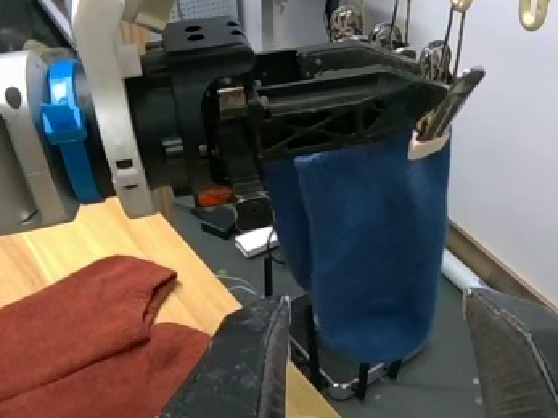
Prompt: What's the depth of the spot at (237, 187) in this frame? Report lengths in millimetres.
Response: That's 246 mm.

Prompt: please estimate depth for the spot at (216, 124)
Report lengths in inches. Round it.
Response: I'd say 9 in.

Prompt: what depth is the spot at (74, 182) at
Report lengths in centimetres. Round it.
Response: I'd estimate 24 cm.

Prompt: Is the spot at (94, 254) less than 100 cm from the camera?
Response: yes

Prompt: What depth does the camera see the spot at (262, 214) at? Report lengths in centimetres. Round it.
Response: Its depth is about 27 cm.

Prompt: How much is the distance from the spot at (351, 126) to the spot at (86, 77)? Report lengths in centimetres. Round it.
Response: 10 cm

